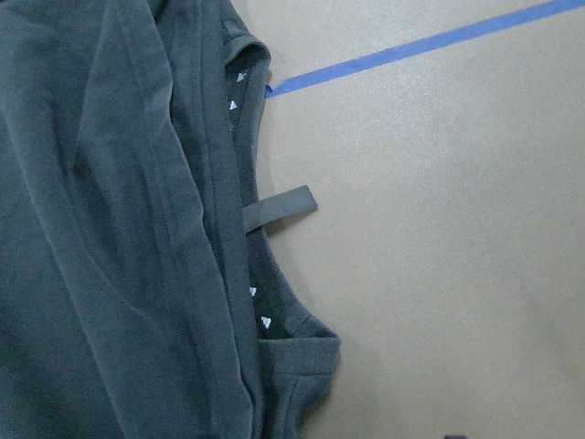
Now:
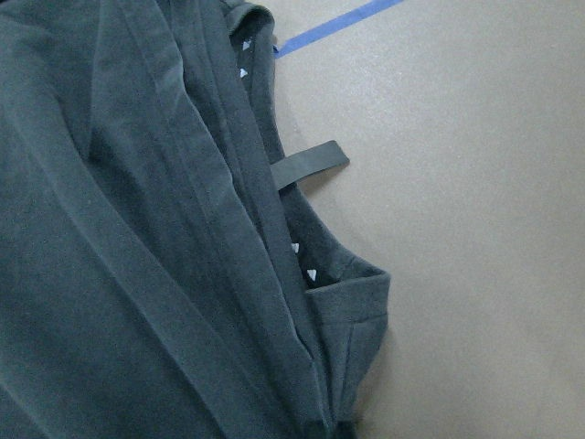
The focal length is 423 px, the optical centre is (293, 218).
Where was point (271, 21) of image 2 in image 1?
[267, 57]
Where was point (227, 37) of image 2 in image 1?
[222, 66]
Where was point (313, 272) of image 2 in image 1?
[267, 319]
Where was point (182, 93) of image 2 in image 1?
[167, 119]
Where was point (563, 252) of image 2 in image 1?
[506, 346]
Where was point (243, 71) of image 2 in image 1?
[233, 104]
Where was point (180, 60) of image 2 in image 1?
[170, 84]
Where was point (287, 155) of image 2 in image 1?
[260, 199]
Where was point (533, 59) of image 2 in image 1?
[515, 142]
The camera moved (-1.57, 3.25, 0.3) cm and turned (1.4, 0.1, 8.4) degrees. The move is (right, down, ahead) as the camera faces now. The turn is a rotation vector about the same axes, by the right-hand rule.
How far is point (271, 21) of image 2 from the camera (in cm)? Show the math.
Match in image 1: (267, 57)
Lens distortion: small
Corrected for the turn = (267, 57) rotated by (-1.4, -0.1, -8.4) degrees = (244, 74)
Shift in y = 74 - 21 = 53 px
Pixels from centre = 74 - 218 = -144 px
Depth = (focal length * move down - pixels from centre * move ahead) / shift = (423 * 3.25 - (-144) * 0.3) / 53 = (1374.75 - (-43.2)) / 53 = 1417.95 / 53 = 26.8 cm
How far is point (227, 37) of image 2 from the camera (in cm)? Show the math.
Match in image 1: (222, 66)
Lens distortion: small
Corrected for the turn = (222, 66) rotated by (-1.4, -0.1, -8.4) degrees = (201, 89)
Shift in y = 89 - 37 = 52 px
Pixels from centre = 89 - 218 = -129 px
Depth = (focal length * move down - pixels from centre * move ahead) / shift = (423 * 3.25 - (-129) * 0.3) / 52 = (1374.75 - (-38.7)) / 52 = 1413.45 / 52 = 27.2 cm
